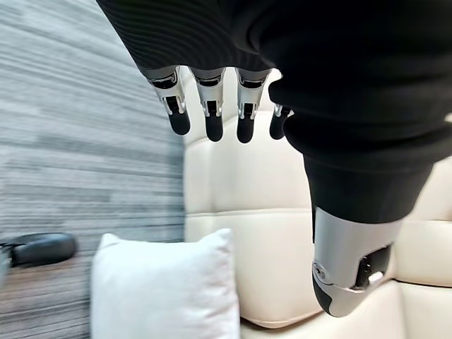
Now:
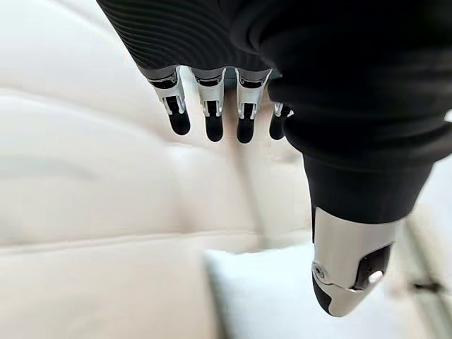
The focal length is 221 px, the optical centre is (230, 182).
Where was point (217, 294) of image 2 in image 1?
hidden
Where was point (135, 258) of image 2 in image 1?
hidden
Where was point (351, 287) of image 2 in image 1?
on the gripper
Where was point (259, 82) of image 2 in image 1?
on the gripper
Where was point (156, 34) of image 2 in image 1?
on the gripper
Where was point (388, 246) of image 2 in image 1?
on the gripper
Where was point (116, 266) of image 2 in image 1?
hidden
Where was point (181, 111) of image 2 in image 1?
on the gripper
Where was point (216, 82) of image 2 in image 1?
on the gripper
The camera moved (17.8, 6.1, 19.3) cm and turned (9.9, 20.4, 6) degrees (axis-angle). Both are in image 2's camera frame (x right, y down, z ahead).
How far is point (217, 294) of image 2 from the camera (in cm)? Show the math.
In image 1: hidden, so can't triangulate
Depth by eye: about 37.2 cm
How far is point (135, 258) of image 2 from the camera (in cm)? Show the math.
In image 1: hidden, so can't triangulate
Depth by eye: about 30.9 cm
